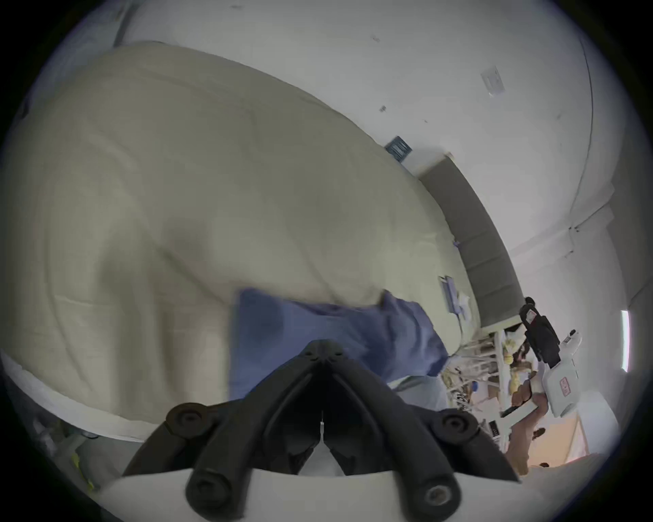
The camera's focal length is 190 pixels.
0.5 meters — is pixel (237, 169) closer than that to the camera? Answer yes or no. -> Yes.
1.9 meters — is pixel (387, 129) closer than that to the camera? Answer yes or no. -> Yes.
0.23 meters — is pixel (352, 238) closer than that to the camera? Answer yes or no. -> No.
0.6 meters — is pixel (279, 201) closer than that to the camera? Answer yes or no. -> Yes.
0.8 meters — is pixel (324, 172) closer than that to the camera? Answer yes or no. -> Yes.
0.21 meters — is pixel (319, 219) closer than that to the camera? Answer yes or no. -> No.
